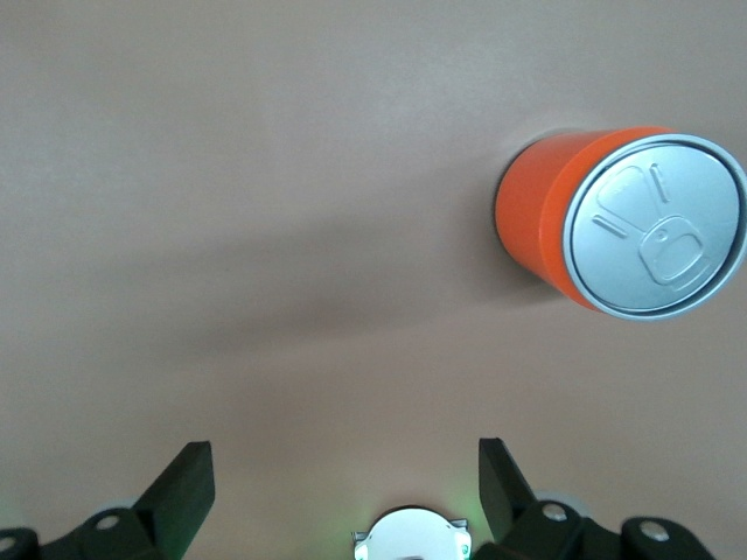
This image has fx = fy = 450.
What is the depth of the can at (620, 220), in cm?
40.2
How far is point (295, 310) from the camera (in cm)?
62.9
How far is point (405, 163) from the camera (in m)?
0.573
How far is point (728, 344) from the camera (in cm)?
64.1
